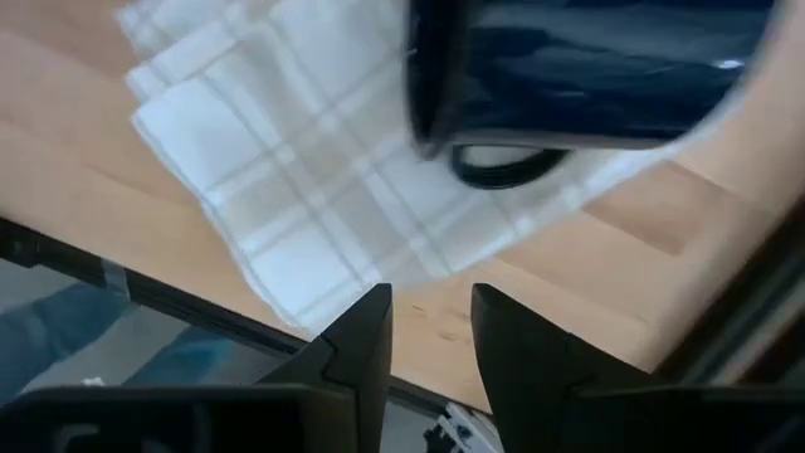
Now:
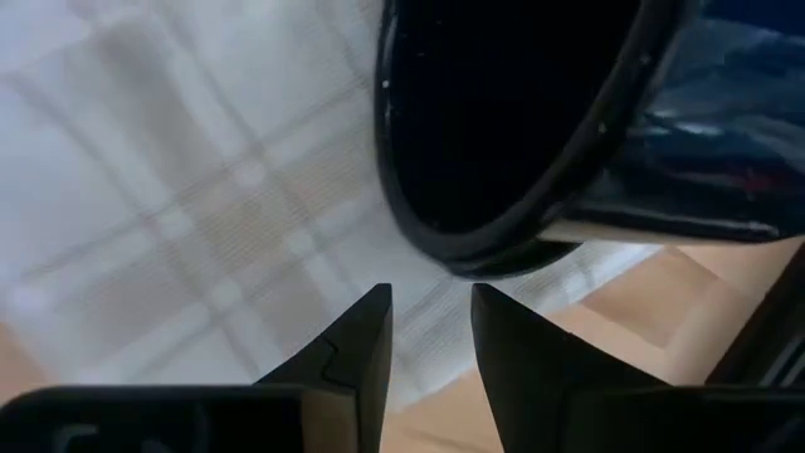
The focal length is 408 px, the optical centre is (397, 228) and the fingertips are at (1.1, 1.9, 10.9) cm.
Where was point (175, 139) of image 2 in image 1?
[282, 102]
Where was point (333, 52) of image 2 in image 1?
[375, 34]
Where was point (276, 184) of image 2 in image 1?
[344, 127]
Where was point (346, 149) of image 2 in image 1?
[387, 100]
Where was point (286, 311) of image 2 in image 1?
[354, 210]
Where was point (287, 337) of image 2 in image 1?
[357, 228]
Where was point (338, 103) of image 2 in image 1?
[379, 70]
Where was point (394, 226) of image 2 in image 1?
[419, 151]
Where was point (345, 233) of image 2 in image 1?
[390, 158]
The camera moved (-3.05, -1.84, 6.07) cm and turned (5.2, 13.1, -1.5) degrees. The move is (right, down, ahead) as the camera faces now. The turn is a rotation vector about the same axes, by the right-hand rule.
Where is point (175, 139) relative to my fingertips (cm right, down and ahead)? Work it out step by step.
Match in image 1: (282, 102)
Lens distortion: small
Corrected for the turn = (282, 102) rotated by (-5.2, -13.1, 1.5) degrees = (180, 127)
Disparity in y = 127 - 139 = -12 px
Pixels from centre = 127 - 228 = -101 px
Depth = (focal length * move down - pixels from centre * move ahead) / disparity = (408 * (-1.84) - (-101) * 6.07) / (-12) = (-750.72 - (-613.07)) / (-12) = -137.65 / (-12) = 11.5 cm
Right of the camera = (x - centre x) * depth / focal length = (175 - 397) * 11.5 / 408 = -6.3 cm
Down from the camera = (y - centre y) * depth / focal length = (139 - 228) * 11.5 / 408 = -2.5 cm
From the fingertips = (right, down, depth) - fingertips = (-6.3, -2.5, 11.5) - (1.1, 1.9, 10.9) = (-7.4, -4.4, 0.6) cm
Would the fingertips close on that exact spot? no
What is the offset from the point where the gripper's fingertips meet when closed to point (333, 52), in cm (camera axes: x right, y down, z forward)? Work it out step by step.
Match in image 1: (375, 34)
Lens distortion: small
Corrected for the turn = (375, 34) rotated by (-5.2, -13.1, 1.5) degrees = (286, 70)
Disparity in x = 286 - 333 = -47 px
Pixels from centre = 286 - 397 = -111 px
Depth = (focal length * move right - pixels from centre * move ahead) / disparity = (408 * (-3.05) - (-111) * 6.07) / (-47) = (-1244.4 - (-673.77)) / (-47) = -570.63 / (-47) = 12.1 cm
Right of the camera = (x - centre x) * depth / focal length = (333 - 397) * 12.1 / 408 = -1.9 cm
Down from the camera = (y - centre y) * depth / focal length = (52 - 228) * 12.1 / 408 = -5.2 cm
From the fingertips = (right, down, depth) - fingertips = (-1.9, -5.2, 12.1) - (1.1, 1.9, 10.9) = (-3.0, -7.1, 1.2) cm
Would the fingertips close on that exact spot? no
